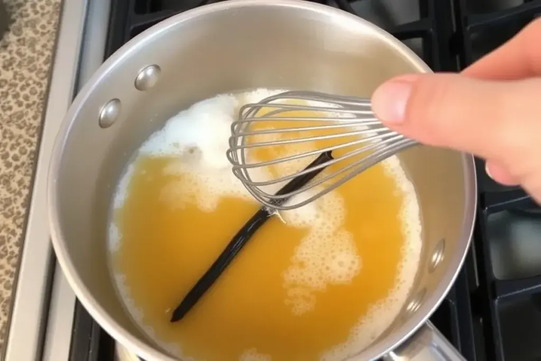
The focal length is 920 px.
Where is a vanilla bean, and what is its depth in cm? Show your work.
Position in the image: (242, 241)
Endpoints: (171, 320), (327, 151)
Apparent size = √((327 − 171)² + (320 − 151)²) = 230 px
Real size ≈ 10.8 cm
Depth = focal length × real size / apparent size = 920 × 10.8 / 230 = 43.2 cm
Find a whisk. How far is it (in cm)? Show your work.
Position in the image: (324, 120)
Endpoints: (226, 154), (414, 141)
Apparent size = √((414 − 226)² + (154 − 141)²) = 188 px
Real size ≈ 8.4 cm
Depth = focal length × real size / apparent size = 920 × 8.4 / 188 = 41.1 cm
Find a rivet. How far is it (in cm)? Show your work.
Position in the image: (437, 255)
Endpoints: (430, 272), (444, 238)
Apparent size = √((444 − 430)² + (272 − 238)²) = 37 px
Real size ≈ 1.6 cm
Depth = focal length × real size / apparent size = 920 × 1.6 / 37 = 39.8 cm
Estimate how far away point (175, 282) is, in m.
0.428
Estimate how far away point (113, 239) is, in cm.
44.2
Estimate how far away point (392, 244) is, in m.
0.440
